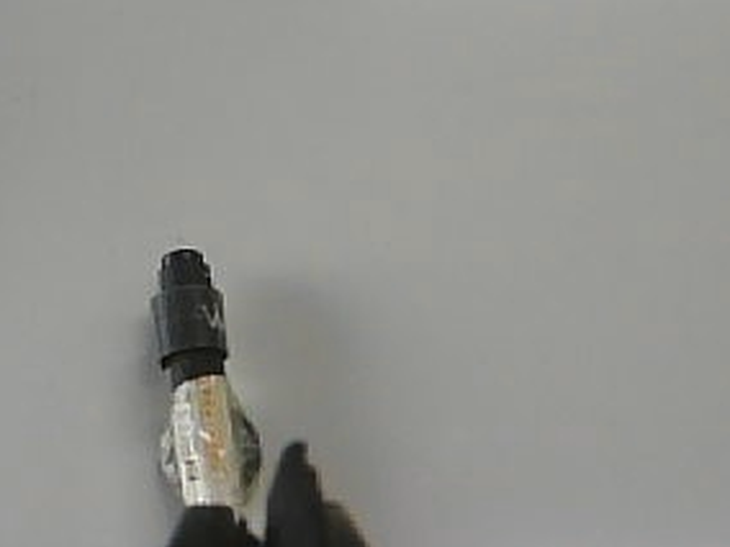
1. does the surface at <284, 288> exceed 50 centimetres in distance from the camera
Nope.
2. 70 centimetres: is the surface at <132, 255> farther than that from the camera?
Nope.
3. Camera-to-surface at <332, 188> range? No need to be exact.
40 centimetres.
